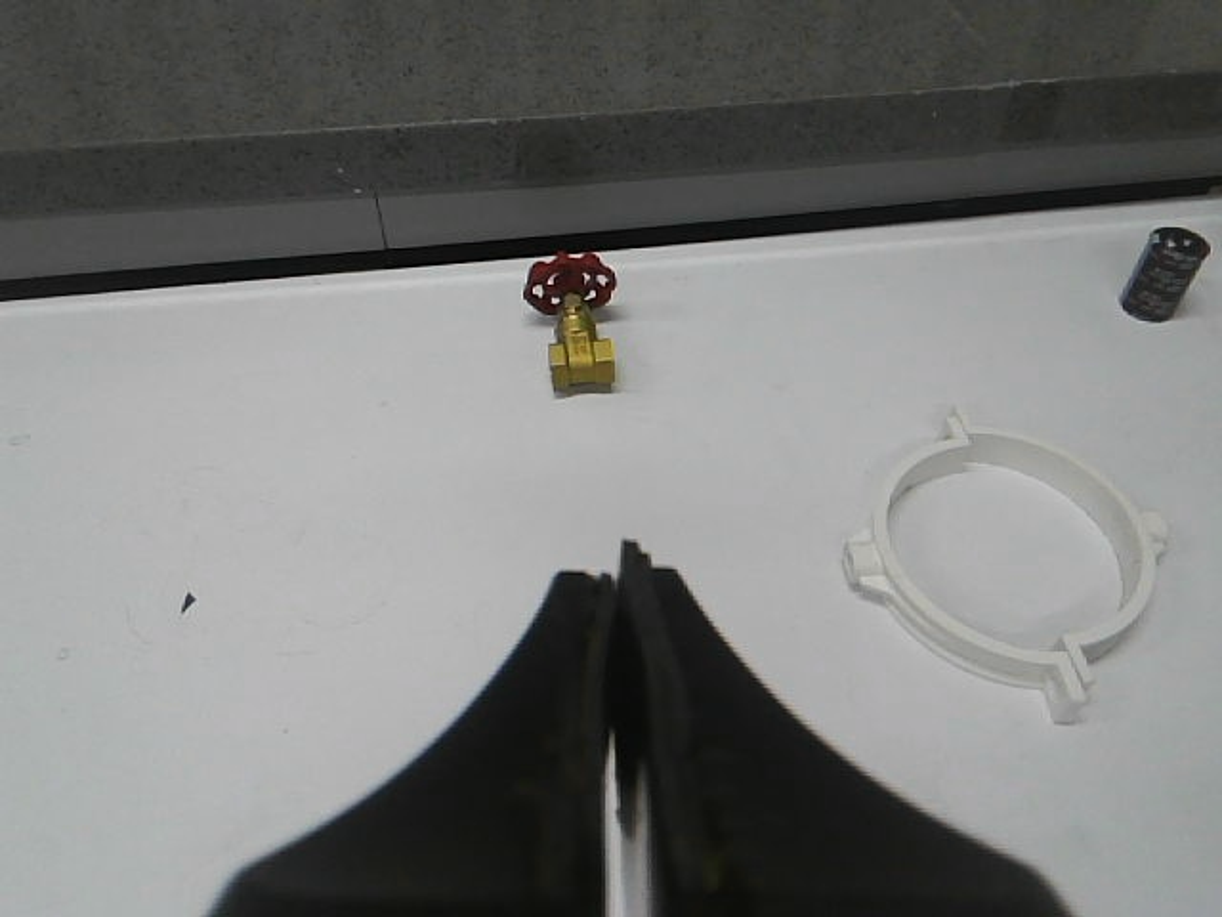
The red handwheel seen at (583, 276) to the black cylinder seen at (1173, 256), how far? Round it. 0.31 m
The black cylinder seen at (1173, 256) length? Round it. 0.05 m
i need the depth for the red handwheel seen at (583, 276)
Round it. 0.52 m
